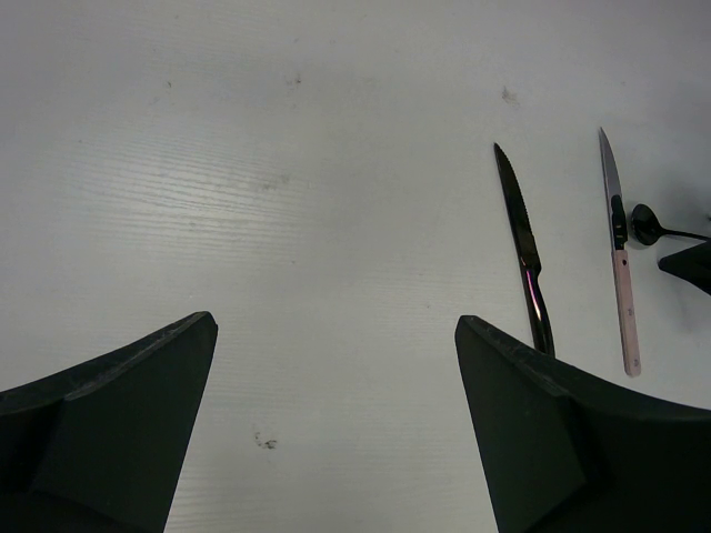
Query: If the black spoon at 648,230 slid steadily leftward across the picture while the black knife at 529,260 stayed put, would their side-to-side gap shrink at first?
Result: yes
Query: Compared with the black spoon at 648,230, which side edge of the frame is the black knife at 529,260 closer to, left or right?
Result: left
